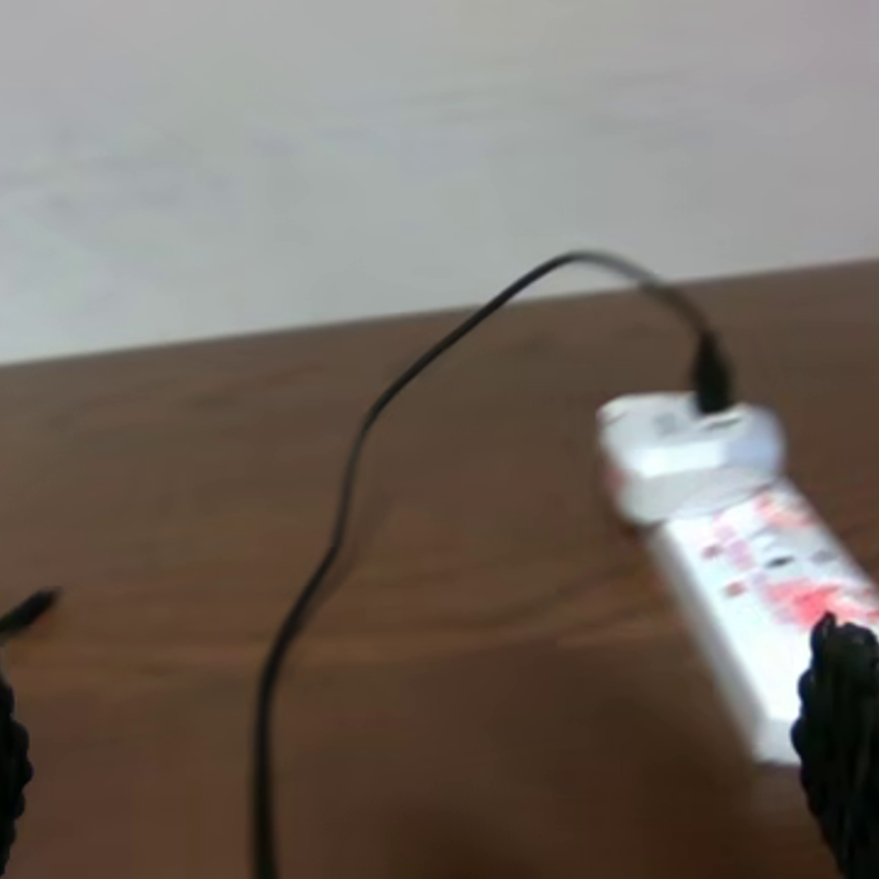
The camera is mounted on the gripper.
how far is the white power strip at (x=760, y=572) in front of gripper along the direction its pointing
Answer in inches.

7.1

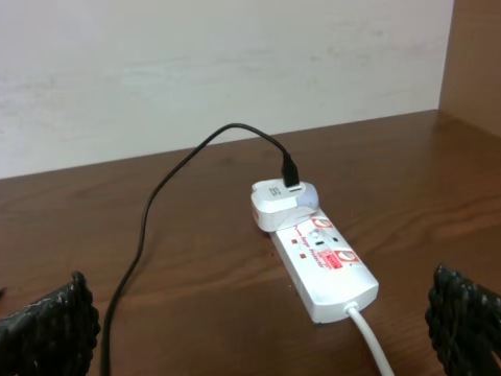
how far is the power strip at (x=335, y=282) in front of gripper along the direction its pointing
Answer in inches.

6.1

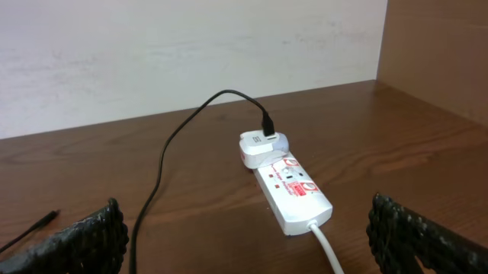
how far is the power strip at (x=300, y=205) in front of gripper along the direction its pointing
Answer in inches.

6.1

